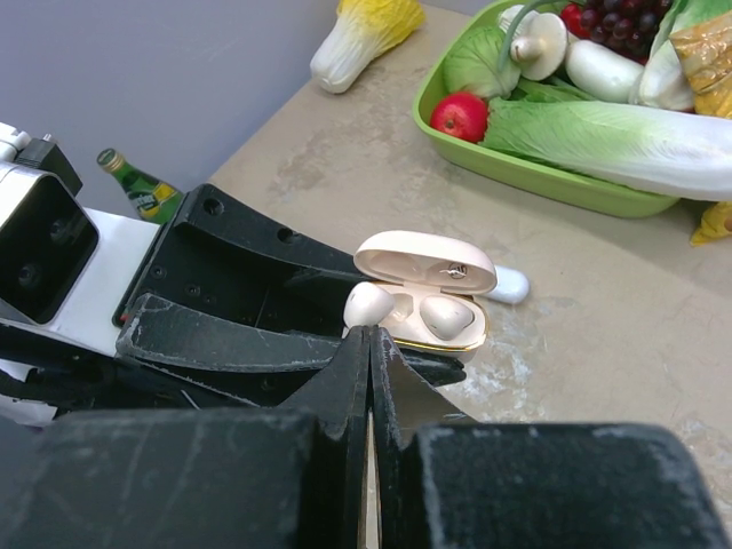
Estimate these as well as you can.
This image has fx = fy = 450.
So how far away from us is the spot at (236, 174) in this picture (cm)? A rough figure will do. ~73cm
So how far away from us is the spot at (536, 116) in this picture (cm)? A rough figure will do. ~49cm
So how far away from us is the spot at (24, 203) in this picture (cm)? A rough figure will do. ~14cm
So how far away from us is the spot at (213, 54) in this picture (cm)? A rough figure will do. ~68cm
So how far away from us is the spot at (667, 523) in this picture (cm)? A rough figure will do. ~3cm
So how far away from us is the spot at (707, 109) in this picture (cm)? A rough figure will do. ~42cm
